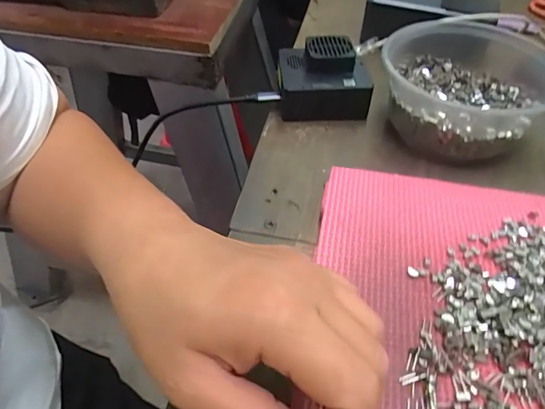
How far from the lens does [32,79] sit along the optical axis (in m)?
0.282

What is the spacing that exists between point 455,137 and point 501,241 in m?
0.086

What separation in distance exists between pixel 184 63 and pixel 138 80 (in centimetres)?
8.4

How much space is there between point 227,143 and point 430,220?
0.416 meters

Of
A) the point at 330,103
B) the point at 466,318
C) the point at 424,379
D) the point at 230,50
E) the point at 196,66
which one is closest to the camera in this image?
the point at 424,379

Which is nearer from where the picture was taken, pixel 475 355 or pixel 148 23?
pixel 475 355

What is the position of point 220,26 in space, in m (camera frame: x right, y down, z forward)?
(-0.071, -0.242, 0.573)

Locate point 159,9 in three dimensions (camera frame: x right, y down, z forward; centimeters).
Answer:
(-15.8, -27.5, 59.3)

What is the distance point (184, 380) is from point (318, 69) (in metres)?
0.289

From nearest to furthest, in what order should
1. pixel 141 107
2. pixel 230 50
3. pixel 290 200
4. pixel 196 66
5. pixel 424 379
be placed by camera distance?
1. pixel 424 379
2. pixel 290 200
3. pixel 196 66
4. pixel 141 107
5. pixel 230 50

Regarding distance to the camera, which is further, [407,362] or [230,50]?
[230,50]

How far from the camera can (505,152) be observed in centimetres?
33.3

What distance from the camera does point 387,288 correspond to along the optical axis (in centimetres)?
24.3

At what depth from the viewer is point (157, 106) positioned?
0.628m

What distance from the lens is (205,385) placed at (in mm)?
150

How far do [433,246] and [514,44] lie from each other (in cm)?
24.1

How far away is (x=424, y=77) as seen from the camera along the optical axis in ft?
1.208

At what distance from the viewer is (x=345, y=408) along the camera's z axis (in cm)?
13.8

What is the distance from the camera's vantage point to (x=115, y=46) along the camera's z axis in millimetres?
571

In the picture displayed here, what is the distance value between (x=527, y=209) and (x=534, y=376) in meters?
0.119

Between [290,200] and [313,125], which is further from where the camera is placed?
[313,125]

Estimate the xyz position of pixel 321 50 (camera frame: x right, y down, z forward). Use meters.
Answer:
(0.043, -0.134, 0.368)

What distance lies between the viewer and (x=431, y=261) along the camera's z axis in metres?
0.253
